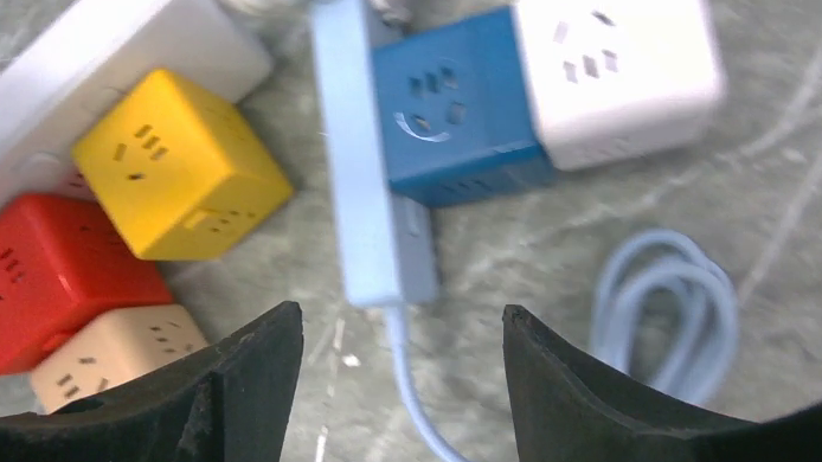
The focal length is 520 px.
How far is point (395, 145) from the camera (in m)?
0.202
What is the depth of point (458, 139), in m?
0.191
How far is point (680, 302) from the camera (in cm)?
24.0
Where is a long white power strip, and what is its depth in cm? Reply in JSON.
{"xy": [143, 24], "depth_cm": 19.6}
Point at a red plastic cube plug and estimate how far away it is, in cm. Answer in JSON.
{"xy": [46, 270], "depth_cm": 21.8}
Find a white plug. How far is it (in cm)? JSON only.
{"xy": [618, 44], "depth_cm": 16.5}
